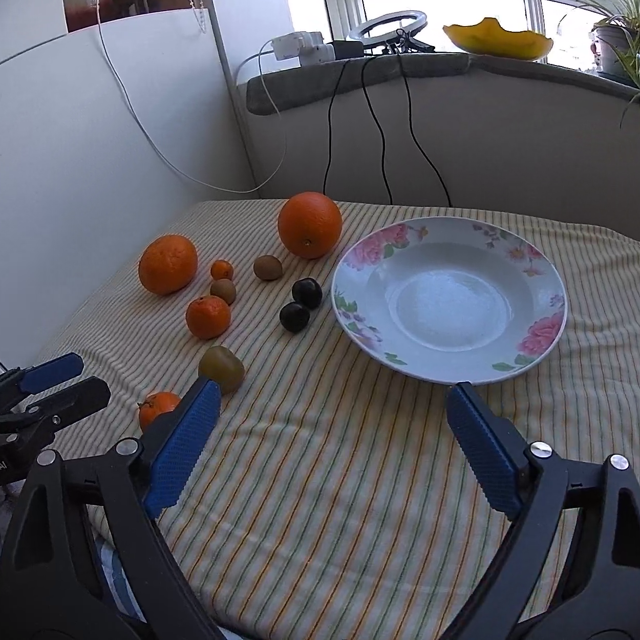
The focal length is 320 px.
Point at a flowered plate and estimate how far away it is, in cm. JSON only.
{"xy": [444, 299], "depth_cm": 23.5}
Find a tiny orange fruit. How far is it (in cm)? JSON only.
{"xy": [207, 315], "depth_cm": 23.6}
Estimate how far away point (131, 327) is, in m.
0.282
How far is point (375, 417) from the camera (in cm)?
17.6
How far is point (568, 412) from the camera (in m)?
0.143
